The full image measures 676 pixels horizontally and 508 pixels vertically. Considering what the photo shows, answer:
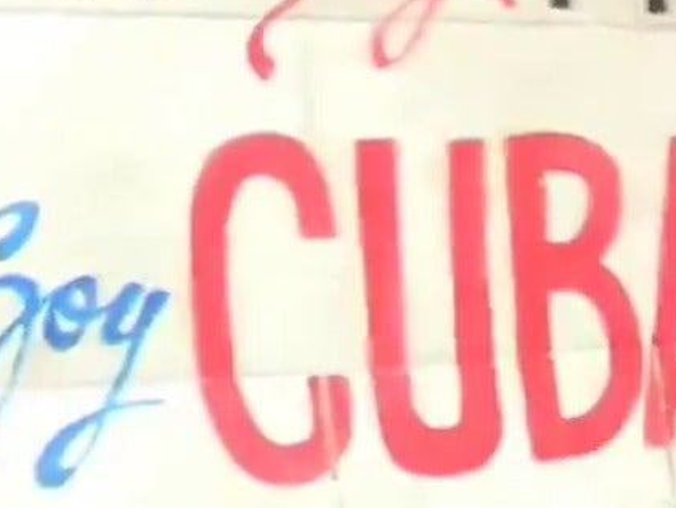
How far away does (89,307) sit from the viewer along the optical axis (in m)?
2.22

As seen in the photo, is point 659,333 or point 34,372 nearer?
point 34,372

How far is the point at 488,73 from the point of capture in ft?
8.19

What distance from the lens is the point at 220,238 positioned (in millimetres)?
2329

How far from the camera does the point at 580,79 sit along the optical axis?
101 inches

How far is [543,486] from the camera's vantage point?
2495 millimetres

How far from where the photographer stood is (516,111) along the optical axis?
2.51m

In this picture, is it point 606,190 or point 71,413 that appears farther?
point 606,190

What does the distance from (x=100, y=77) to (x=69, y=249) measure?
0.20m

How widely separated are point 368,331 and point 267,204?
21 cm

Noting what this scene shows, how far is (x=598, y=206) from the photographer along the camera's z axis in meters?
2.58

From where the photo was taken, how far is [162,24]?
2.27 meters

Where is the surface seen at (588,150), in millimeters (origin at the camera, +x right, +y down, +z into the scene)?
(333, -138, 2571)

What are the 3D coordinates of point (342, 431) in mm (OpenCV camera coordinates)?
(6, 219, 2375)

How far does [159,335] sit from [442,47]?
0.53m

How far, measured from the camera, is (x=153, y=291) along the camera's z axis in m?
2.26

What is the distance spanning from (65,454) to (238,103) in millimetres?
470

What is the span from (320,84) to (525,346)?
1.47ft

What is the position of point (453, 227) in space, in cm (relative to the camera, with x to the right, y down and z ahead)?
(15, -3, 248)

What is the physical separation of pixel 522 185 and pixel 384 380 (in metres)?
0.33
